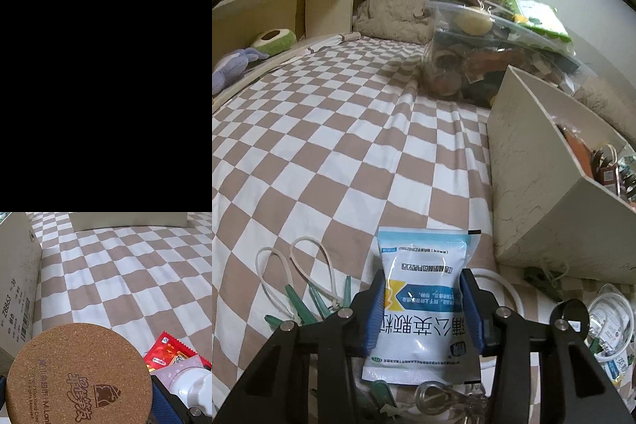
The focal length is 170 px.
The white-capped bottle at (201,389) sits 3.4 inches from the camera.
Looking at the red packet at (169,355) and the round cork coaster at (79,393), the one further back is the red packet.
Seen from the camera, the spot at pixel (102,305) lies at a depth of 7.7 inches.
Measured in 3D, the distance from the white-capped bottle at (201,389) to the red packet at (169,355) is 2.3 inches.
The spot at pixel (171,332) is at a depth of 6.5 inches.
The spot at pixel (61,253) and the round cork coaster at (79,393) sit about 10.3 inches from each other.
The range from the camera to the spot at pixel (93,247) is 11.0 inches.
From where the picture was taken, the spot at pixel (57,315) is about 7.6 inches away.
